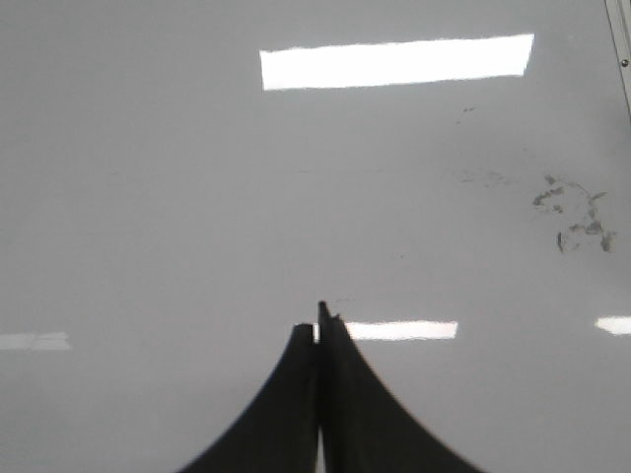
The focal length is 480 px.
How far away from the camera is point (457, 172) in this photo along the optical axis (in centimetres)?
36.9

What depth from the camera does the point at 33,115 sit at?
39.0cm

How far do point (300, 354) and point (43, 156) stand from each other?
36.1 centimetres

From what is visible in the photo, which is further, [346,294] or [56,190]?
[56,190]

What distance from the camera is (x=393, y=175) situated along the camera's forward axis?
36.9cm

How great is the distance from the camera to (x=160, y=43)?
0.405m

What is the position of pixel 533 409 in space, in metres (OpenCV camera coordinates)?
(0.145, 0.121, 0.321)

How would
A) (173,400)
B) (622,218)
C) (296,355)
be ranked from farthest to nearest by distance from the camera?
1. (622,218)
2. (173,400)
3. (296,355)

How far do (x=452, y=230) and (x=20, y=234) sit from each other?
319mm

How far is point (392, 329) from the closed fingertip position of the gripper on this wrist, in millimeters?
230

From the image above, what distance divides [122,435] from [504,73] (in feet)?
1.270

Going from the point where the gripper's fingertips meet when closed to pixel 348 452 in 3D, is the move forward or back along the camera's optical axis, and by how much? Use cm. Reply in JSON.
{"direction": "back", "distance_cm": 5.1}

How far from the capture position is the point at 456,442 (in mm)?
316

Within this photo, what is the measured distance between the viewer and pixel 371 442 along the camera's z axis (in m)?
0.067

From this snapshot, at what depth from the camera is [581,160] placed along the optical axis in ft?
1.214

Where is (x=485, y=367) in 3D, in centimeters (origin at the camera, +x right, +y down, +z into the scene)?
(11.6, 9.5, 32.9)

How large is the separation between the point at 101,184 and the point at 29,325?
112mm

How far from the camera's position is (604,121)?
0.379 m

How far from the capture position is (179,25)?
1.341 feet

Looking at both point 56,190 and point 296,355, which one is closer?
point 296,355

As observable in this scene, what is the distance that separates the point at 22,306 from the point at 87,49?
212 mm

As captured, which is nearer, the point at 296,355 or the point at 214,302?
the point at 296,355

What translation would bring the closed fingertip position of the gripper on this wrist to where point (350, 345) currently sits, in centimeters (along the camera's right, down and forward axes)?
(0.5, -0.7, -1.7)

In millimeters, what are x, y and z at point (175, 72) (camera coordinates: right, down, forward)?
(-112, -125, 398)

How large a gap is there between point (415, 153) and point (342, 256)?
0.100 metres

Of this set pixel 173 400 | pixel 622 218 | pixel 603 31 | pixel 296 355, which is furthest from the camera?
pixel 603 31

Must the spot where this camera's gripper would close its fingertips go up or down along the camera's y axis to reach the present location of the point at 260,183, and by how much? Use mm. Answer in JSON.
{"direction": "up", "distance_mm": 64}
